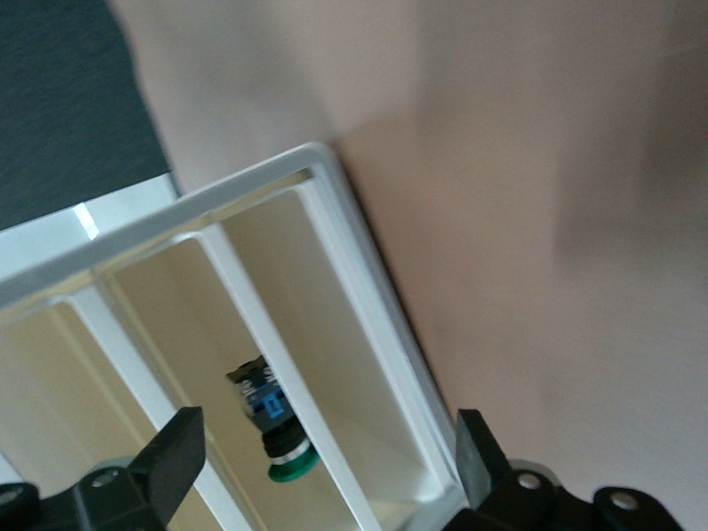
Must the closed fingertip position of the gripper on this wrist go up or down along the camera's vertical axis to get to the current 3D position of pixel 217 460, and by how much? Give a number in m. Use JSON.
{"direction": "down", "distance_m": 0.051}

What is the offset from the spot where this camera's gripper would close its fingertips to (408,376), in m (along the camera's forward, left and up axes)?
(0.135, -0.046, -0.012)

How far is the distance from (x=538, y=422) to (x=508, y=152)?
0.494ft

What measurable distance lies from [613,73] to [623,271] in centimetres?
6.9

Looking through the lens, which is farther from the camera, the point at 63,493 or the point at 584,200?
the point at 584,200

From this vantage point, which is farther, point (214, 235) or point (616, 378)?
point (214, 235)

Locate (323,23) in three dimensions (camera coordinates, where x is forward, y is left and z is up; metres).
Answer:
(0.227, 0.018, 0.131)

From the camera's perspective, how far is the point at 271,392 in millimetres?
278

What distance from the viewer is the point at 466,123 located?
0.601 ft

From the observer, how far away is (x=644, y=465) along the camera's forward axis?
0.620ft

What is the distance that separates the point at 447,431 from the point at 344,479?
83mm

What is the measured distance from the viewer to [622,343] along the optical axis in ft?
0.559

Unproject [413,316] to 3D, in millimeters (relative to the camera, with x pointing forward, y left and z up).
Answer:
(293, -38, -32)

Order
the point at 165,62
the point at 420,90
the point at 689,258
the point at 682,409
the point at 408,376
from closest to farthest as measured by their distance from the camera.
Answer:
the point at 689,258, the point at 682,409, the point at 420,90, the point at 408,376, the point at 165,62

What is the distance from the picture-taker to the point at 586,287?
172 millimetres

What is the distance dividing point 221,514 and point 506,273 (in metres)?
0.206

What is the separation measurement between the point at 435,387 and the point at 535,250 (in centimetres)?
16.2

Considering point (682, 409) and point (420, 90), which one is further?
point (420, 90)

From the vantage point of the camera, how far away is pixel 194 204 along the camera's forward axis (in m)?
0.226

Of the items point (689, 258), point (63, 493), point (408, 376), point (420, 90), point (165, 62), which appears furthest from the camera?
point (165, 62)

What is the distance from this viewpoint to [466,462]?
137mm

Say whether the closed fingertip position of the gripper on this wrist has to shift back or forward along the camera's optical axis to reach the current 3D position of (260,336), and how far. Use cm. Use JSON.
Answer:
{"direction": "forward", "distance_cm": 8.1}

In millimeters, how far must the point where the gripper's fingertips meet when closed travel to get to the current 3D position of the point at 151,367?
111

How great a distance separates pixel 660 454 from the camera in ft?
0.588

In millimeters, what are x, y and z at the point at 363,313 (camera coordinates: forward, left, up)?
(288, -4, -29)

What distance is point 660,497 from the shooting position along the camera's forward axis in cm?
19.0
